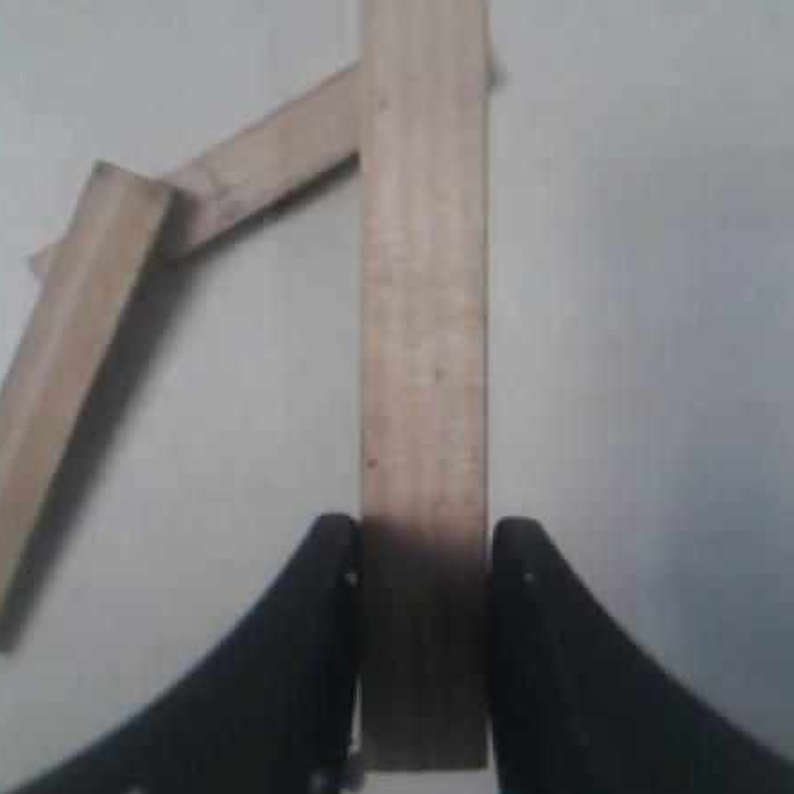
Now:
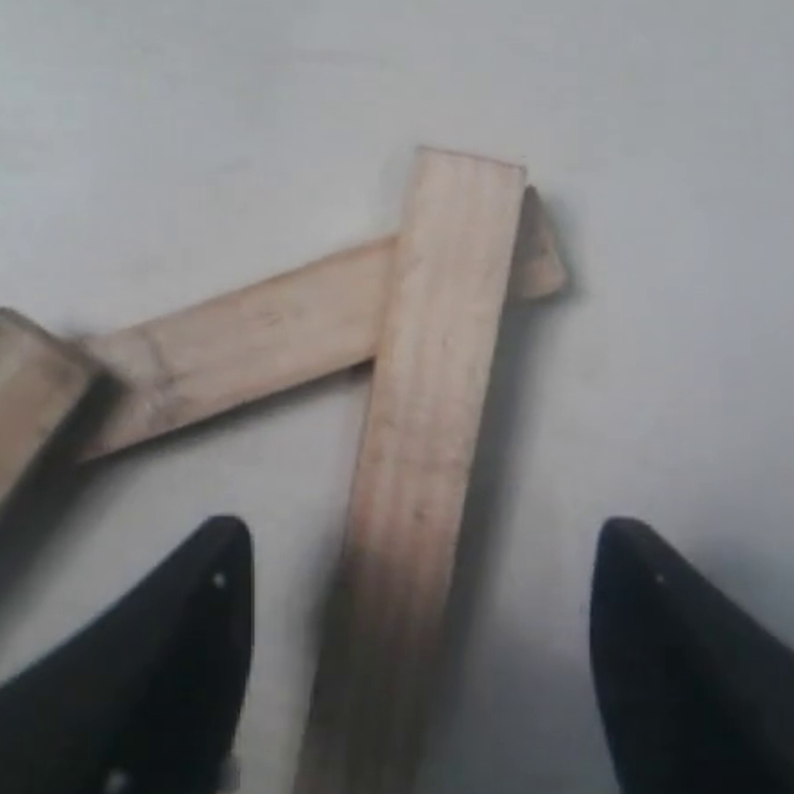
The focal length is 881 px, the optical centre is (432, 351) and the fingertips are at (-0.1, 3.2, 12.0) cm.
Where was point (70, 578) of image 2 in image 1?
[181, 358]
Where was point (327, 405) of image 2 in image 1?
[347, 187]
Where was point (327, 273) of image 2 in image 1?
[320, 91]
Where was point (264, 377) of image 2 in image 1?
[291, 177]
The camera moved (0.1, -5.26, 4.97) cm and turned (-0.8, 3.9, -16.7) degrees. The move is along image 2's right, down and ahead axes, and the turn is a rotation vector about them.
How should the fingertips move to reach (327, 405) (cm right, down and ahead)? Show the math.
Match in image 1: (347, 187)
Lens distortion: small
With the camera's turn undone = (347, 187) rotated by (0.8, -3.9, 16.7) degrees = (340, 147)
Shift in y = 147 - 405 = -258 px
Pixels from centre = 147 - 351 = -204 px
Depth = (focal length * move down - pixels from centre * move ahead) / shift = (881 * (-5.26) - (-204) * 4.97) / (-258) = (-4634.06 - (-1013.88)) / (-258) = -3620.18 / (-258) = 14.0 cm
Right of the camera = (x - centre x) * depth / focal length = (327 - 432) * 14.0 / 881 = -1.7 cm
Down from the camera = (y - centre y) * depth / focal length = (405 - 351) * 14.0 / 881 = 0.9 cm
From the fingertips = (right, down, depth) - fingertips = (-1.7, 0.9, 14.0) - (-0.1, 3.2, 12.0) = (-1.6, -2.3, 2.0) cm
If I closed now, would that point be between the fingertips? no
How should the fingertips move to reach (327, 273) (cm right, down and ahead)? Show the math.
Match in image 1: (320, 91)
Lens distortion: small
With the camera's turn undone = (320, 91) rotated by (0.8, -3.9, 16.7) degrees = (341, 45)
Shift in y = 45 - 273 = -228 px
Pixels from centre = 45 - 351 = -306 px
Depth = (focal length * move down - pixels from centre * move ahead) / shift = (881 * (-5.26) - (-306) * 4.97) / (-228) = (-4634.06 - (-1520.82)) / (-228) = -3113.24 / (-228) = 13.7 cm
Right of the camera = (x - centre x) * depth / focal length = (327 - 432) * 13.7 / 881 = -1.6 cm
Down from the camera = (y - centre y) * depth / focal length = (273 - 351) * 13.7 / 881 = -1.2 cm
From the fingertips = (right, down, depth) - fingertips = (-1.6, -1.2, 13.7) - (-0.1, 3.2, 12.0) = (-1.5, -4.4, 1.7) cm
If I closed now, would that point be between the fingertips? no
